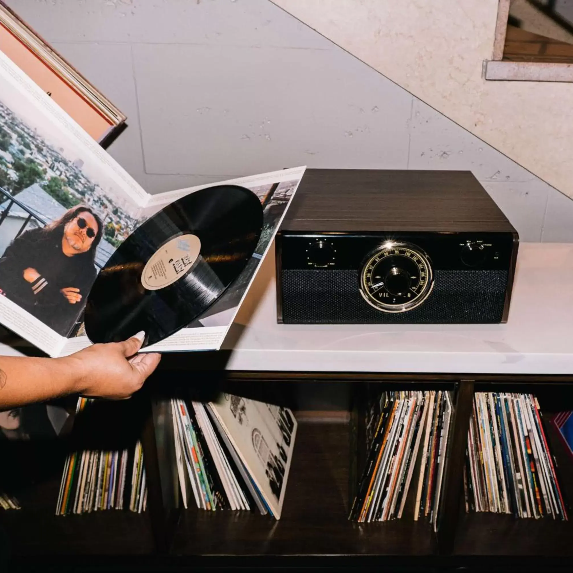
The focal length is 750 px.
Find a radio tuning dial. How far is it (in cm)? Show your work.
Location: (396, 278)
Opposite edges: (362, 295), (429, 260)
Apparent size = sqrt((429 - 362)**2 + (295 - 260)**2) = 76 px
Actual size ~ 11.8 cm
Distance = focal length * actual size / apparent size = 750 * 11.8 / 76 = 116.4 cm
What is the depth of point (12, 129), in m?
1.127
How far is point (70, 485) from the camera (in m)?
1.438
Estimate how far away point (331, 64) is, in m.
1.452
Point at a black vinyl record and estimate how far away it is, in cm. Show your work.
Location: (174, 266)
Opposite edges: (90, 337), (257, 197)
Apparent size = sqrt((257 - 90)**2 + (337 - 197)**2) = 218 px
Actual size ~ 32.1 cm
Distance = focal length * actual size / apparent size = 750 * 32.1 / 218 = 110.4 cm
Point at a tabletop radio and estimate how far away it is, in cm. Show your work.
Location: (394, 250)
Opposite edges: (277, 248), (516, 252)
Apparent size = sqrt((516 - 277)**2 + (252 - 248)**2) = 239 px
Actual size ~ 38.0 cm
Distance = focal length * actual size / apparent size = 750 * 38.0 / 239 = 119.2 cm
